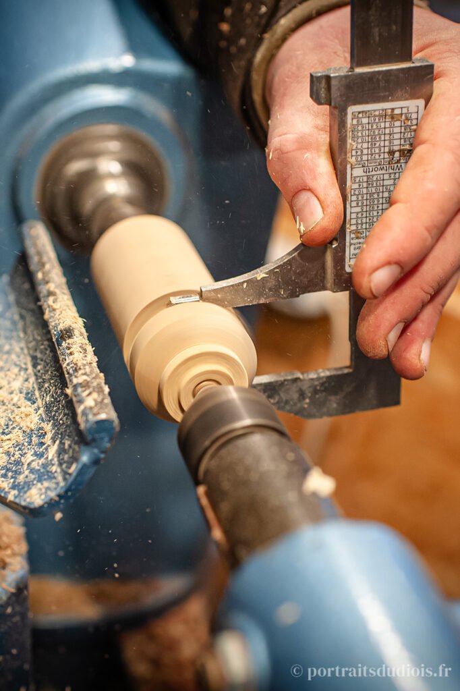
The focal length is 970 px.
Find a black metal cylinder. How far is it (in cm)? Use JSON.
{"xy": [248, 469], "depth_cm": 27.4}
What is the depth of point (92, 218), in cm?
42.7
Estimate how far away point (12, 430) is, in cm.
35.3
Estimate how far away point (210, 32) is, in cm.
42.7
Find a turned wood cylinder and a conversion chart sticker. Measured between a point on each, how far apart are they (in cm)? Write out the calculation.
Turned wood cylinder: at (162, 324), depth ≈ 33.4 cm
Conversion chart sticker: at (376, 164), depth ≈ 33.0 cm
Gap across the image ≈ 9.1 cm
Depth gap = 33.4 - 33.0 = 0.4 cm
Distance = √(gap across the image² + depth gap²) = √(9.1² + 0.4²) = 9.1 cm
